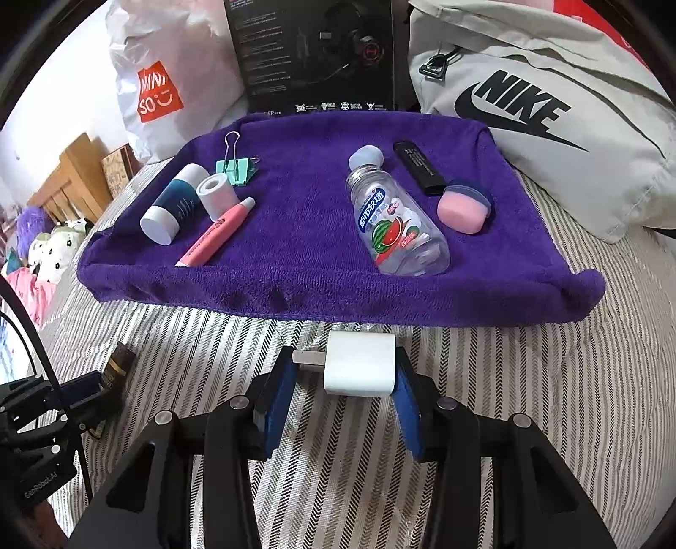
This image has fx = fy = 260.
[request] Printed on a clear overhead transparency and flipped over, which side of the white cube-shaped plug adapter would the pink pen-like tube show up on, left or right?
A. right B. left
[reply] A. right
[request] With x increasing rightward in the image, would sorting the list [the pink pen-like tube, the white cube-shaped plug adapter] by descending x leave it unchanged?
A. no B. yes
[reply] A. no
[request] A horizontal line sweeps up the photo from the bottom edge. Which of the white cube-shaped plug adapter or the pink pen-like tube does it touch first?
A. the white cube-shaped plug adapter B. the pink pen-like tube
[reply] A. the white cube-shaped plug adapter
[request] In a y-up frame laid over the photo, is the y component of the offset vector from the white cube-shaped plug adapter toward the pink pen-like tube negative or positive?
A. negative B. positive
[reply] B. positive
